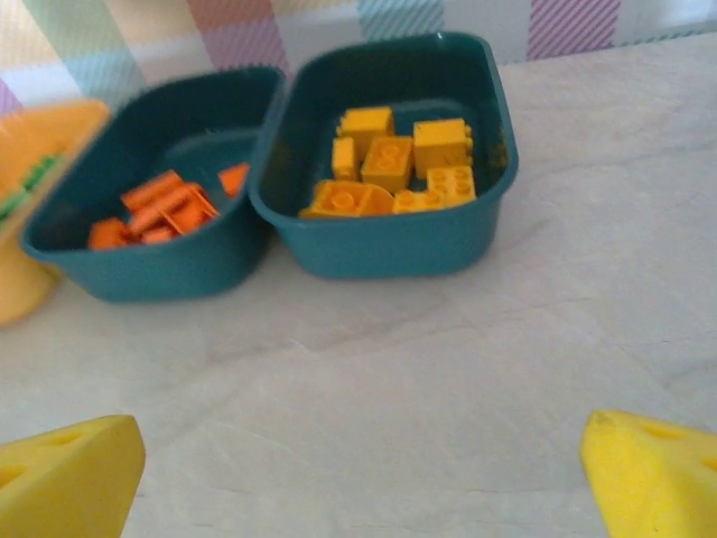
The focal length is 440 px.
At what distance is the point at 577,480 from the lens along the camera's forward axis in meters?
0.195

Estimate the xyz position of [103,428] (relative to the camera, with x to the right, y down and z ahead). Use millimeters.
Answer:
(-47, 30, 82)

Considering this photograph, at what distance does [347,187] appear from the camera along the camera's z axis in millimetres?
297

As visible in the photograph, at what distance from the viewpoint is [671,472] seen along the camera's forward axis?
2.67 inches

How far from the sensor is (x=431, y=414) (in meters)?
0.228

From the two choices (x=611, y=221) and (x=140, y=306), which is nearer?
(x=611, y=221)

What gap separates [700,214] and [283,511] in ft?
1.013

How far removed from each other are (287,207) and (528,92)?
0.878ft

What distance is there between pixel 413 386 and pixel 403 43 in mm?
303

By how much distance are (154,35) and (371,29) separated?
23.9cm

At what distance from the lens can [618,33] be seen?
457mm

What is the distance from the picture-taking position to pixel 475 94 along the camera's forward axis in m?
0.374

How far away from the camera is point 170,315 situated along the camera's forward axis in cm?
30.9

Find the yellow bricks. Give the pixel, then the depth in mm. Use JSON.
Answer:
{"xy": [392, 168], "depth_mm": 334}

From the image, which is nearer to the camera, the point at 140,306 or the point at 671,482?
the point at 671,482

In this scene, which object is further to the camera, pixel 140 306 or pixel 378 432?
pixel 140 306

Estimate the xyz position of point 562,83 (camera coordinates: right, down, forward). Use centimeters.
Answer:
(20.1, -17.9, 41.8)

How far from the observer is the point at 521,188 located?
33.0cm
